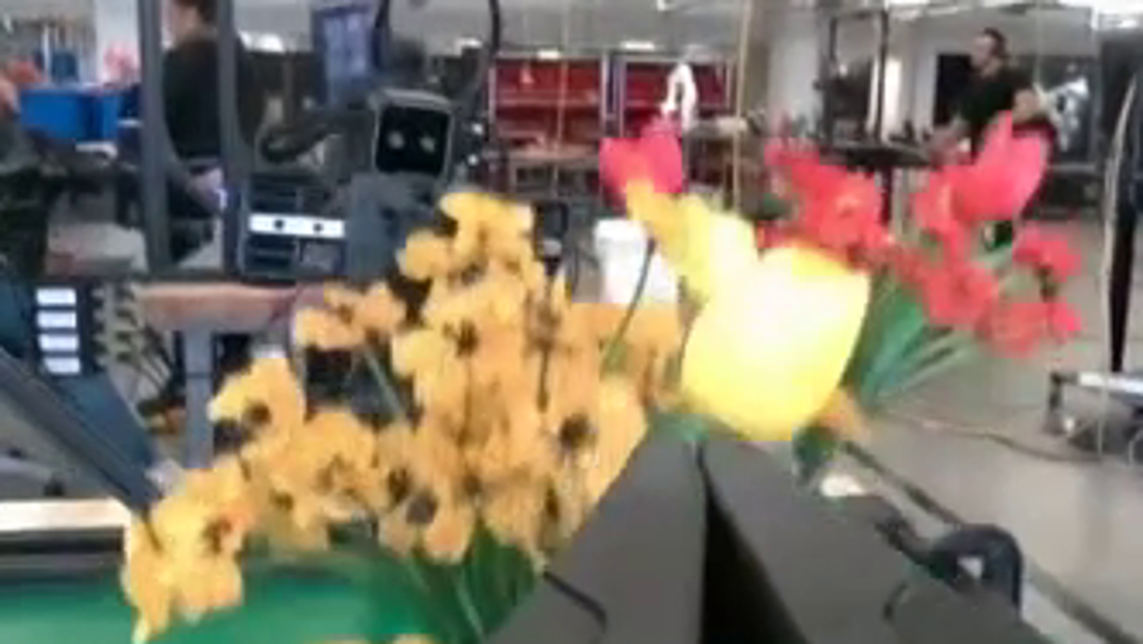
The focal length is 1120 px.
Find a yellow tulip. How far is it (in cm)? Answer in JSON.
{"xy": [772, 332], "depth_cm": 26.1}
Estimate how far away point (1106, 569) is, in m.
3.02
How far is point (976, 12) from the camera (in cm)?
505.1
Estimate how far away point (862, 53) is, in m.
5.12
